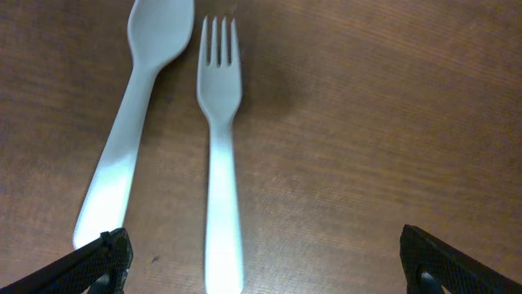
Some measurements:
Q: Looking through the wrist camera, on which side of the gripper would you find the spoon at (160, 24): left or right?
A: left
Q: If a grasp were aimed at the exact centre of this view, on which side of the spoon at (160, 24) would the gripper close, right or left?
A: right
